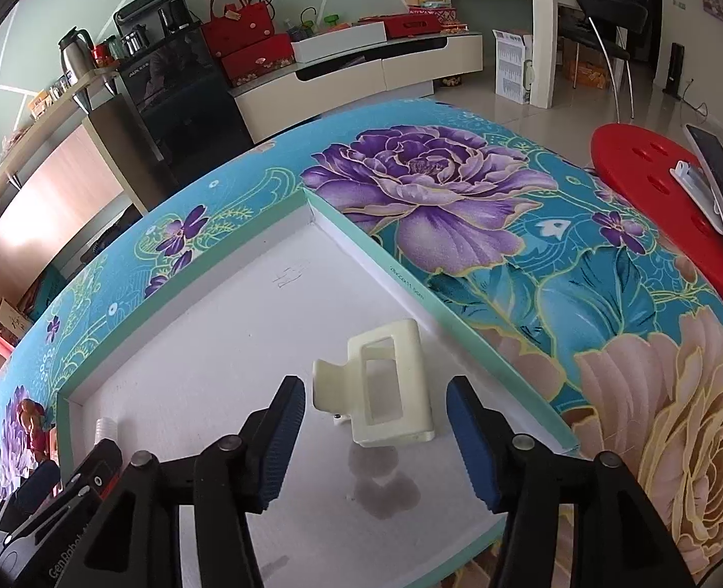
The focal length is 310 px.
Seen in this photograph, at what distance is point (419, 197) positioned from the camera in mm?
228

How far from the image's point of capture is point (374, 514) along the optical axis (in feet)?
0.379

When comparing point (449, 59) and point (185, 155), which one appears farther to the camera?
point (449, 59)

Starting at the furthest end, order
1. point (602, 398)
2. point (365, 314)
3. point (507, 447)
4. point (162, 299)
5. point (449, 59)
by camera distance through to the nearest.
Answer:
point (449, 59) → point (162, 299) → point (365, 314) → point (602, 398) → point (507, 447)

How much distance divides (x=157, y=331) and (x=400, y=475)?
20.4 centimetres

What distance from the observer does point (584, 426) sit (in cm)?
11.2

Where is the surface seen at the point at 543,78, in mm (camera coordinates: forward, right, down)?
(1064, 875, -1072)

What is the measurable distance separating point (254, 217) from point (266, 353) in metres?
0.099

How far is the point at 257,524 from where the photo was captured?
0.119 meters

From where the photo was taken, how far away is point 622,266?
153 millimetres

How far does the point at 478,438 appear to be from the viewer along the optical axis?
0.079 meters

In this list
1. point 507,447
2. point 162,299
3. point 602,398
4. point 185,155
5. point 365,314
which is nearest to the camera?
point 507,447

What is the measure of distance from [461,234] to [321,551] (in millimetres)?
201

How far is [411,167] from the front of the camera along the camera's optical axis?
9.92 inches

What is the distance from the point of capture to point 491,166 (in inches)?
9.22

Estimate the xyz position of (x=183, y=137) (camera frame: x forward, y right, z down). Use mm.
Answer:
(923, -669, -589)

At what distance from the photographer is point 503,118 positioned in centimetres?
115.8

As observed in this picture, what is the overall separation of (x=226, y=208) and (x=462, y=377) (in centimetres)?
26.6

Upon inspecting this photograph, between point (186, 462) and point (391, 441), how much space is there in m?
0.082

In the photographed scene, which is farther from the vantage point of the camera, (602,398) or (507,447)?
(602,398)

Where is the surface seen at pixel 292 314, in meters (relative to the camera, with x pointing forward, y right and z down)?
(0.191, -0.043, 0.013)

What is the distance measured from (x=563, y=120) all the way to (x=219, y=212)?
160.6cm

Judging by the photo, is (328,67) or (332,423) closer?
(332,423)
